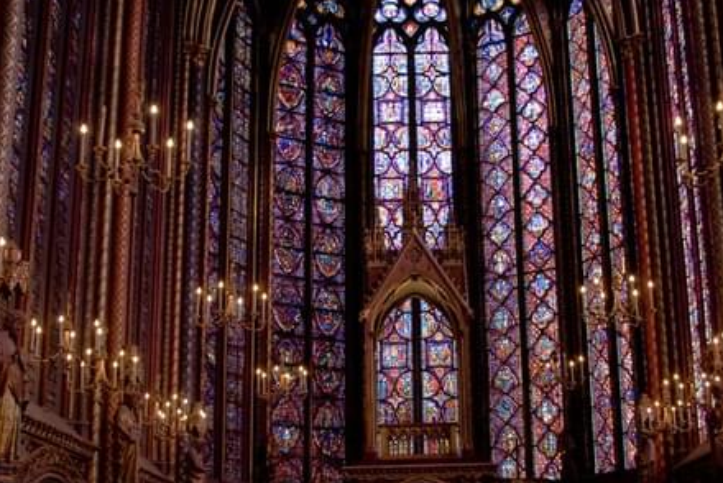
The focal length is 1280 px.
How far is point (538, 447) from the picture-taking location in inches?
1297

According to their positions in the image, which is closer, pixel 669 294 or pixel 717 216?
pixel 717 216

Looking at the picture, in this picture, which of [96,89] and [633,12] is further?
[633,12]

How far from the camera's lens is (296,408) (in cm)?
3373

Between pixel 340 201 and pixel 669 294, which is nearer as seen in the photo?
pixel 669 294

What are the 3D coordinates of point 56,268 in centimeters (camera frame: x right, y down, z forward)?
(-492, 43, 2090)

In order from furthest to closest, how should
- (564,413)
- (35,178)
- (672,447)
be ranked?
(564,413), (672,447), (35,178)

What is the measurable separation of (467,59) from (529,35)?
1942mm

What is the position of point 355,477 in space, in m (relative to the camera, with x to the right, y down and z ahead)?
(-0.13, 5.48, 29.95)

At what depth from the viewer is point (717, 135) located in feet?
74.6

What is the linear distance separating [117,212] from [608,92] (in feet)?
48.0

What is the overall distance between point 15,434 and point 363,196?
70.6ft

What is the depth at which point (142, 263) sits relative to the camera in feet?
85.4

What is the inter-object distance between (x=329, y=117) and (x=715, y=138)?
1610cm

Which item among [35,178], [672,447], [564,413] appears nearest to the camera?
[35,178]

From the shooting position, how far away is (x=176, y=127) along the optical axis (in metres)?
28.4

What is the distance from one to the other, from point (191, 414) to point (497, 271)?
10.5 m

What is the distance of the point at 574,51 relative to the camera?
35037mm

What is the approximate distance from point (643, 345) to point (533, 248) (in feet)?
19.5

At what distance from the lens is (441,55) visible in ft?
122

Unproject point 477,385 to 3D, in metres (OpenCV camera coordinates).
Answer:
(3.04, 3.78, 33.59)

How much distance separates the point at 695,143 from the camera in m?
24.7

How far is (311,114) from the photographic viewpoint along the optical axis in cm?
3628
